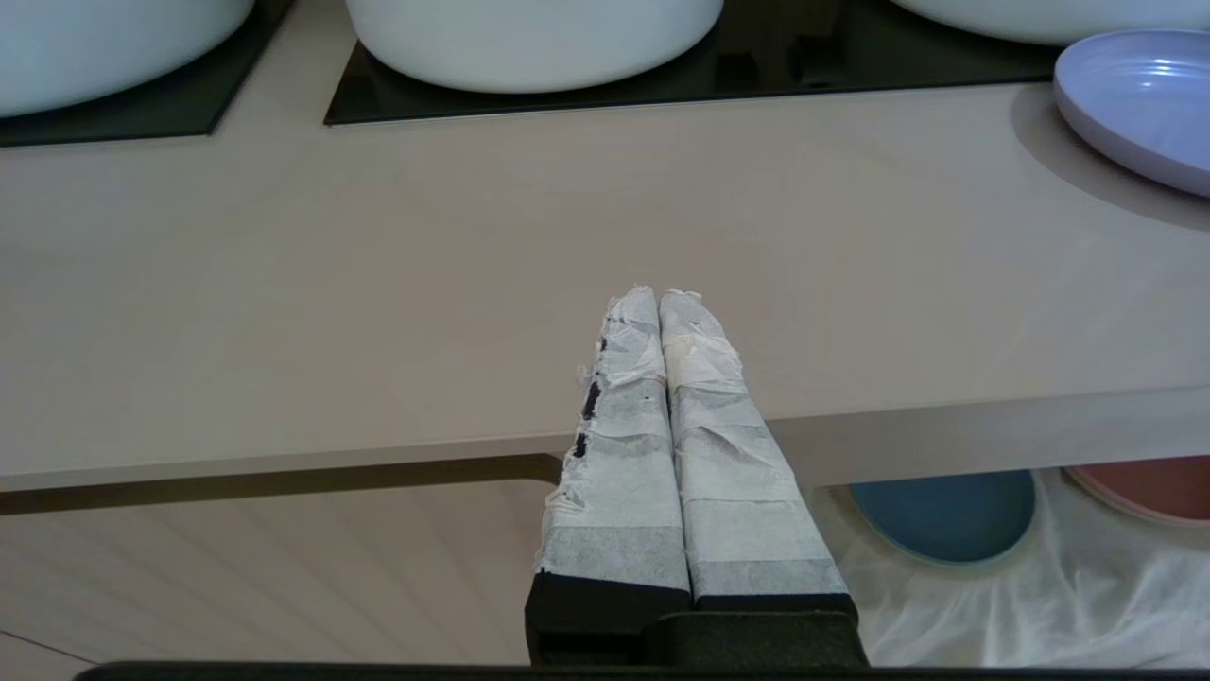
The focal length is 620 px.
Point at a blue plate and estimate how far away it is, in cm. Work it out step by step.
Position in the image: (956, 518)
Edge pixels: (873, 527), (1033, 514)
Size in the image = sqrt((1033 - 873)^2 + (527 - 514)^2) = 161 px
Physical size: about 16.5 cm
Distance = focal length * physical size / size in the image = 620 * 16.5 / 161 = 63.5 cm
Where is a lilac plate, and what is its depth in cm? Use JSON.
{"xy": [1132, 74], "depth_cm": 43.9}
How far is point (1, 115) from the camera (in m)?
0.428
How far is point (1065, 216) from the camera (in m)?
0.354
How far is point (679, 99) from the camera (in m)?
0.434
